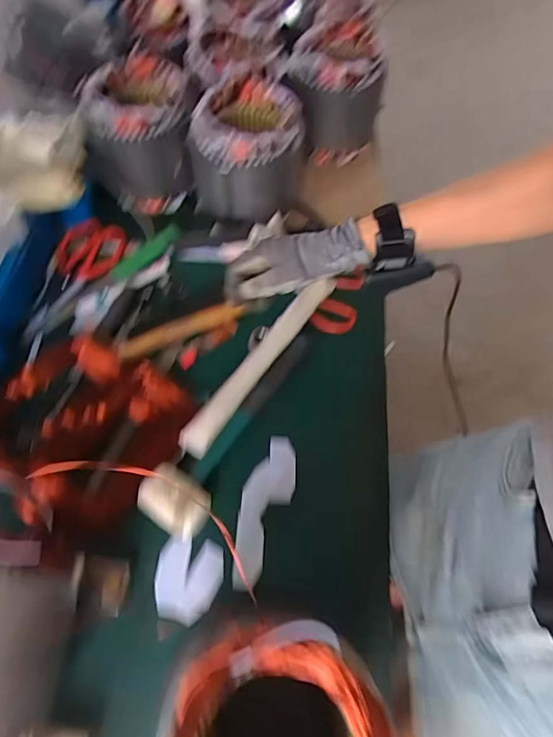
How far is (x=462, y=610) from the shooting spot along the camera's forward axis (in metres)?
0.409

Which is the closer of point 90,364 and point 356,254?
point 356,254

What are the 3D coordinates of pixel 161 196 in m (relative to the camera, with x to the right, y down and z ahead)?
(-0.176, -0.265, 0.699)

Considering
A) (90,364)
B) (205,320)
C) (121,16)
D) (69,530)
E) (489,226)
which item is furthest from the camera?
(121,16)

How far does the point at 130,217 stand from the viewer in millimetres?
670

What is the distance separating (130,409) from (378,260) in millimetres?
330

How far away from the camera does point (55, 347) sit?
2.044 ft

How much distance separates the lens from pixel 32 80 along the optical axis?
2.125 ft

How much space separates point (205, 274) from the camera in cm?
68.9

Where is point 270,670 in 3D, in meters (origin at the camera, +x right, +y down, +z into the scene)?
(-0.004, 0.197, 0.299)

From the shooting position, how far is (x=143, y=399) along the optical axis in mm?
545

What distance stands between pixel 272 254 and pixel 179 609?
0.373 m

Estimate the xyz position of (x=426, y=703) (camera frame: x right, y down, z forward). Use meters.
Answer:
(0.155, 0.347, 0.478)

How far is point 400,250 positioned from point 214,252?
0.326 m

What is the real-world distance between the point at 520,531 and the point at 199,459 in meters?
0.327

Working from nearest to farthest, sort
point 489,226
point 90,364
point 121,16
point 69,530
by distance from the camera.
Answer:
point 489,226 < point 69,530 < point 90,364 < point 121,16

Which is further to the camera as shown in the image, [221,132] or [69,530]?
[221,132]

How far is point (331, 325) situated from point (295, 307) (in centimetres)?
5.6

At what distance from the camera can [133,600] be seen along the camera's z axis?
1.513ft

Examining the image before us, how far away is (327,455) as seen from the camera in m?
0.748

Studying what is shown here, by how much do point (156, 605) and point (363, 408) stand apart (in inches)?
16.19

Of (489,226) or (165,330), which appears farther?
(165,330)

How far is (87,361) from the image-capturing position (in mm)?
557
